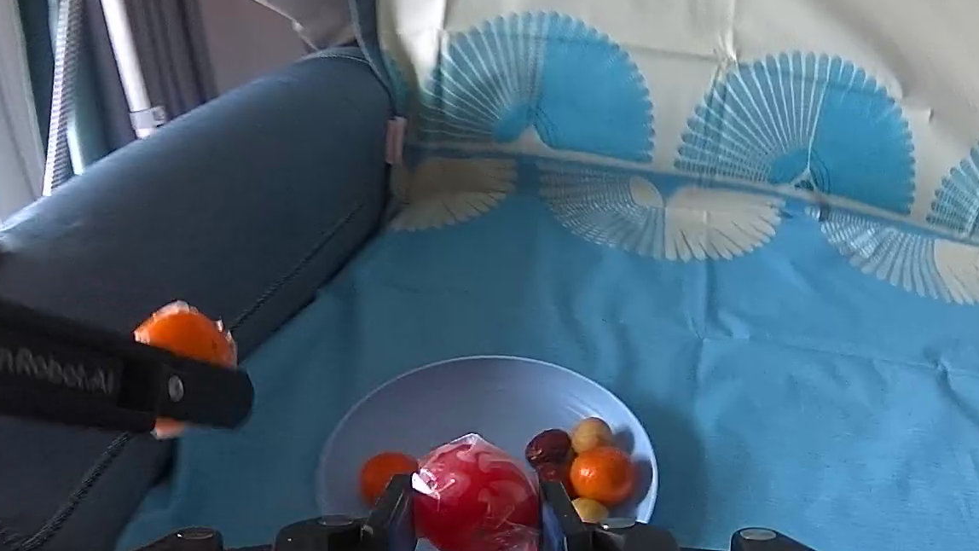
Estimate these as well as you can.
How far is the plate at column 506, row 398 away from the orange fruit at column 600, row 475? I need it in cm. No need to be exact. Number only. -> 10
Grasp planning: width of the orange fruit at column 600, row 475? I need it in cm. No need to be exact. Number only. -> 4
farther from camera: the plate at column 506, row 398 or the orange fruit at column 600, row 475? -> plate
